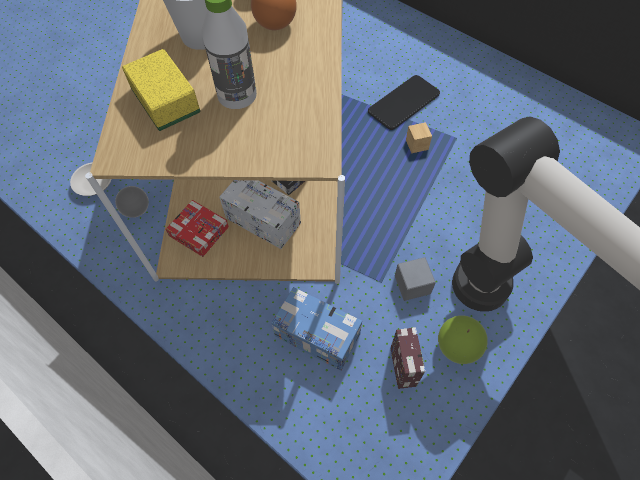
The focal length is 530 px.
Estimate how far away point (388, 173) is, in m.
1.042
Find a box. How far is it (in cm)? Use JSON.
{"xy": [261, 210], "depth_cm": 91.0}
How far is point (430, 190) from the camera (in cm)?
102.3
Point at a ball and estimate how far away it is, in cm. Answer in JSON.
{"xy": [132, 201], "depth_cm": 95.6}
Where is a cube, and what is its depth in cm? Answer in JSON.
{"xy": [414, 278], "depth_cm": 87.7}
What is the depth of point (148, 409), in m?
1.667
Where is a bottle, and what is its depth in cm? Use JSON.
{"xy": [229, 54], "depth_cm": 64.3}
